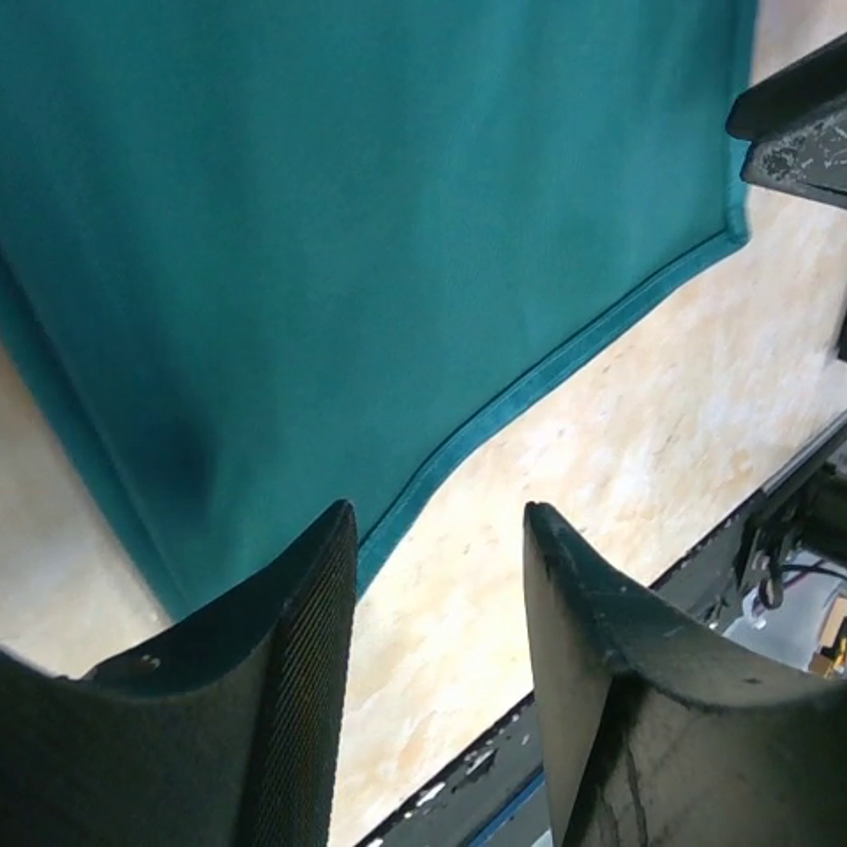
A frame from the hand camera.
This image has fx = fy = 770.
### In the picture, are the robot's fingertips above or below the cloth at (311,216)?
below

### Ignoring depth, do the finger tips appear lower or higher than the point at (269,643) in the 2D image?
higher

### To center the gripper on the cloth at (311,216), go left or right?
left

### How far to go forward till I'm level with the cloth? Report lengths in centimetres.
4.7 centimeters

